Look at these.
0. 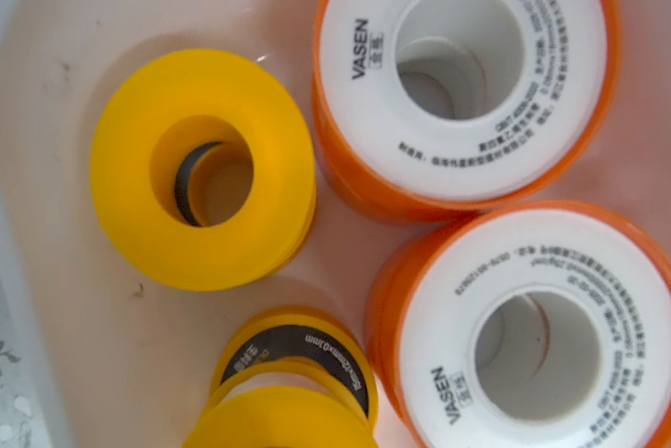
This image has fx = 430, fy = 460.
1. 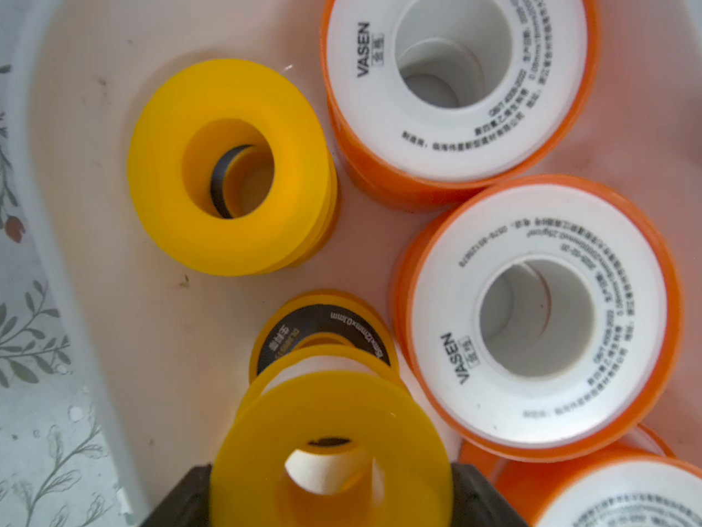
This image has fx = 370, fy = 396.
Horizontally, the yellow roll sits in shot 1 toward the left.
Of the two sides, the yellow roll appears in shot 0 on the left.
